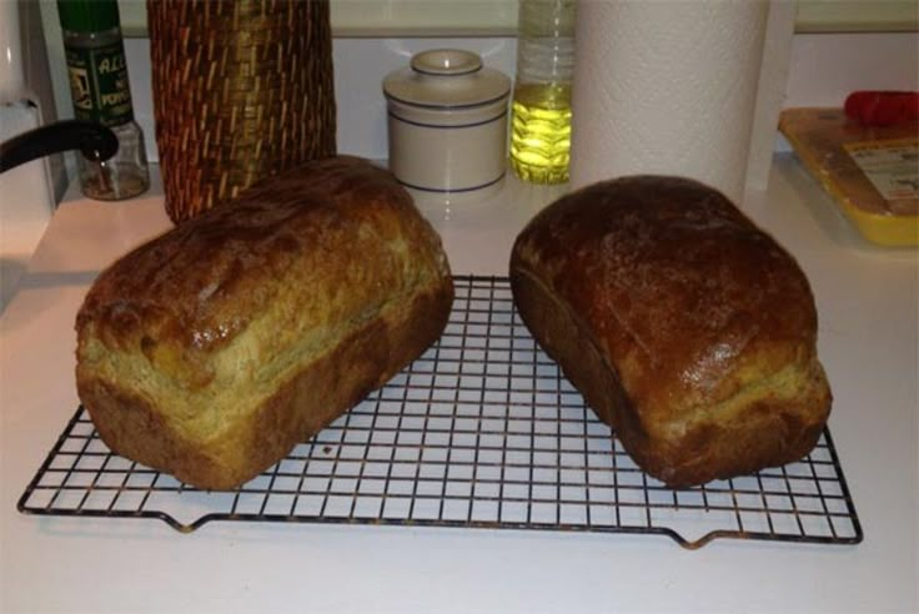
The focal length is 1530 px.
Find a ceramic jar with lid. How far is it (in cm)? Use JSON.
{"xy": [448, 124], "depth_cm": 107.3}
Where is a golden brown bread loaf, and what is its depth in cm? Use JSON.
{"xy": [260, 322], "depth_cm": 82.7}
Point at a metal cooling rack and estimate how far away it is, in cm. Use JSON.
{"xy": [462, 458], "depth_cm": 86.3}
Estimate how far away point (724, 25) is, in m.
0.944
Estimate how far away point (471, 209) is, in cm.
112.1
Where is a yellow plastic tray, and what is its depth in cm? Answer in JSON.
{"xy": [847, 174], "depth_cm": 111.5}
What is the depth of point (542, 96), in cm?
112.1
